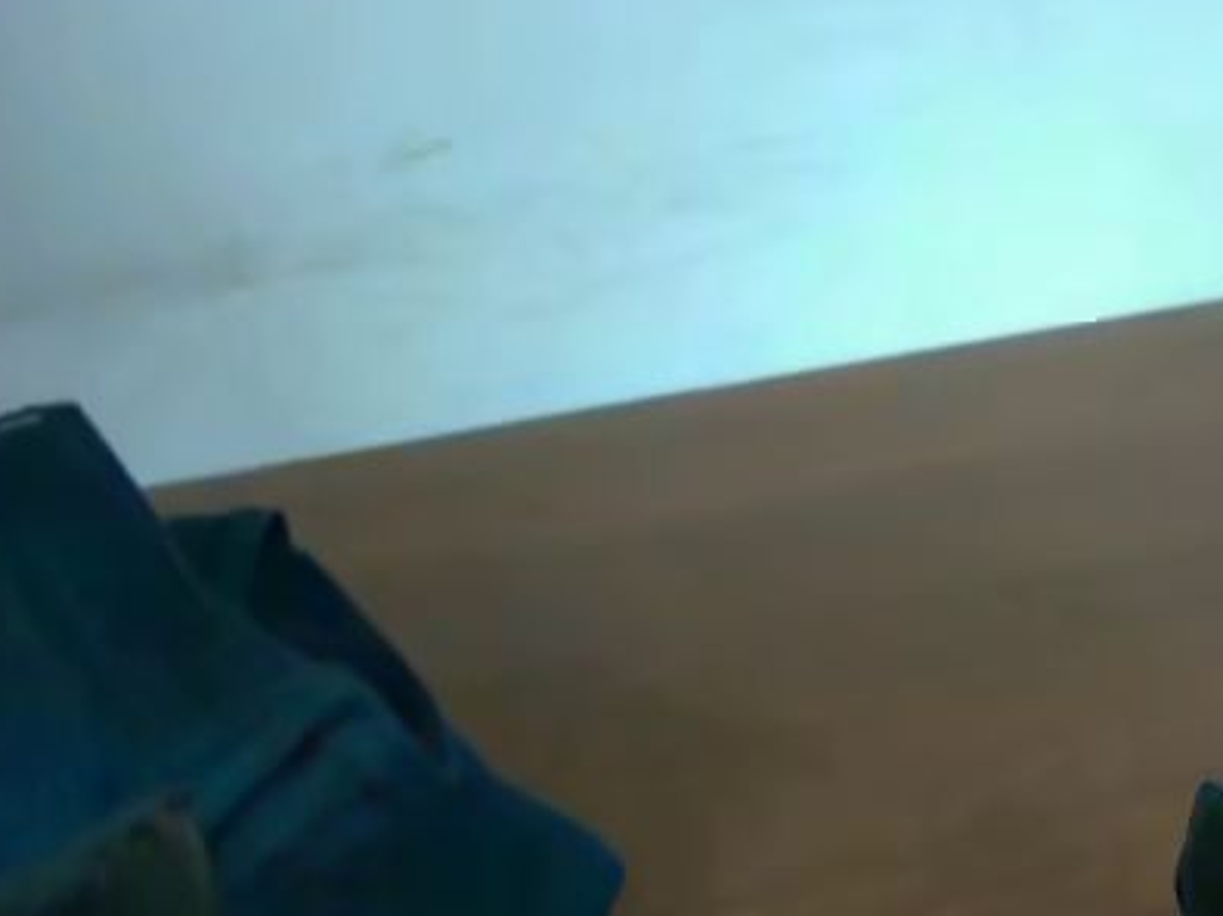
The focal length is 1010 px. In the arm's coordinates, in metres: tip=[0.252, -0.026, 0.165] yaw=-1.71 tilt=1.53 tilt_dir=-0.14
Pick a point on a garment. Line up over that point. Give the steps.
Garment: at (7, 657)
Going straight down, the gripper lands: below the image
Error right in the image ≈ -0.173 m
Error up in the image ≈ 0.121 m
Image right, in the arm's axes = (cos(yaw), sin(yaw)) = (cos(-1.71), sin(-1.71)) = (-0.139, -0.990)
Image up, in the arm's axes = (-sin(yaw), cos(yaw)) = (0.990, -0.139)
Move = error right · image right + error up · image up = -0.173 · (-0.139, -0.990) + 0.121 · (0.990, -0.139) = (0.144, 0.154) m
Target = tip + move = (0.252, -0.026) + (0.144, 0.154) = (0.396, 0.128) m
Distance to move = √(0.144² + 0.154²) = 0.211 m
Lined up to begin with (within 0.02 m)? 0.211 ≥ 0.02, so no
